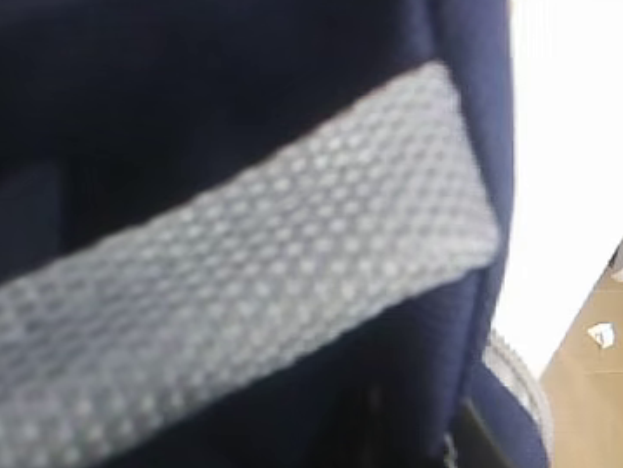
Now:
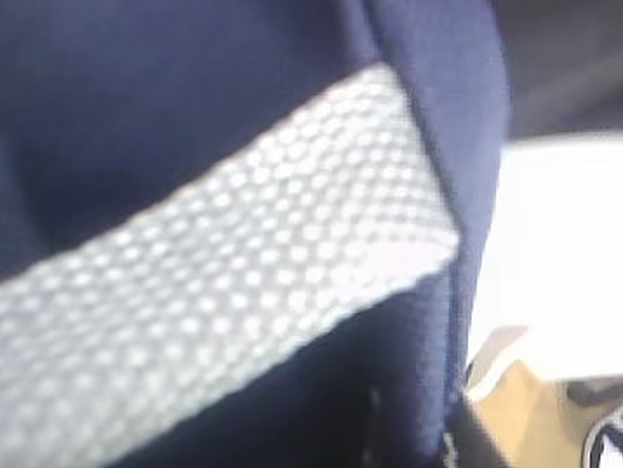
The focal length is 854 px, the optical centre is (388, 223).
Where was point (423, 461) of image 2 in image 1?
on the gripper
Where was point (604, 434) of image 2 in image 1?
out of view
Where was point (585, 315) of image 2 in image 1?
out of view
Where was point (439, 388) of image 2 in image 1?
moved
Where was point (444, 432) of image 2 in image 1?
on the gripper
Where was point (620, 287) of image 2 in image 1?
out of view
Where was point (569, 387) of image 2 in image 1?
out of view
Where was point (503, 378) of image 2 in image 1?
out of view
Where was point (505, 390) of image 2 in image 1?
out of view
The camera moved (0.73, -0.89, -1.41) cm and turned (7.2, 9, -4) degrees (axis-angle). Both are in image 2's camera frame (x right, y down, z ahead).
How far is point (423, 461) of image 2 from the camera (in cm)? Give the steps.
In image 1: it moves with the camera, so can't triangulate
Estimated depth ≈ 9.6 cm
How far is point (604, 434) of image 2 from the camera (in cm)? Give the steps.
In image 1: out of view, so can't triangulate
Estimated depth ≈ 198.1 cm
